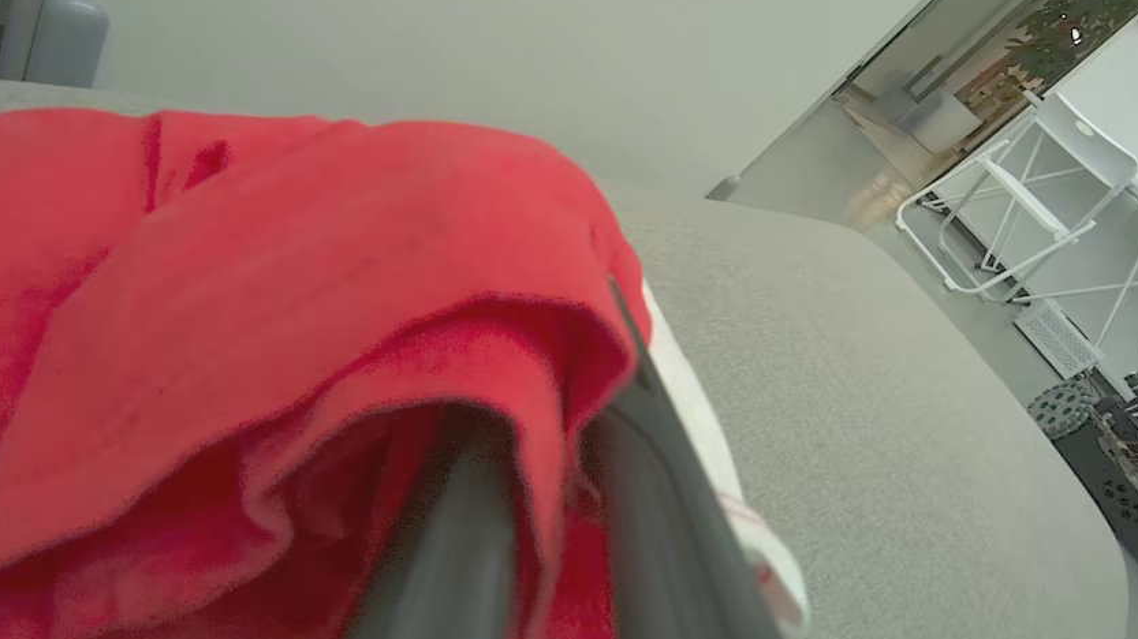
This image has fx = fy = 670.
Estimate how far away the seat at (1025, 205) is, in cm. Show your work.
True size: about 50.0 cm
Endpoints: (979, 152), (1063, 248)
Size in pixels = sqrt((1063 - 979)^2 + (248 - 152)^2) = 128 px
Distance from the camera = focal length * true size / size in pixels = 670 * 50.0 / 128 = 261.7 cm
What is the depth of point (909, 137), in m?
4.087
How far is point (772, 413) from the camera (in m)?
0.372
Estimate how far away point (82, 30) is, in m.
0.505
